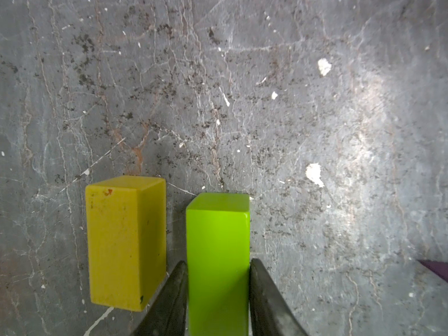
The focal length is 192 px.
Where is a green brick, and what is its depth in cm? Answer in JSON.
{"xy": [217, 232], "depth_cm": 8.3}
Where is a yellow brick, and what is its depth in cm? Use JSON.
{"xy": [125, 241], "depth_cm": 9.1}
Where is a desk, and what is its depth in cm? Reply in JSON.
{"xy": [331, 104], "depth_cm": 9.8}
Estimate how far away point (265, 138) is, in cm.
10.5
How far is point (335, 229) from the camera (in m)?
0.10
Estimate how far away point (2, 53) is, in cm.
12.6
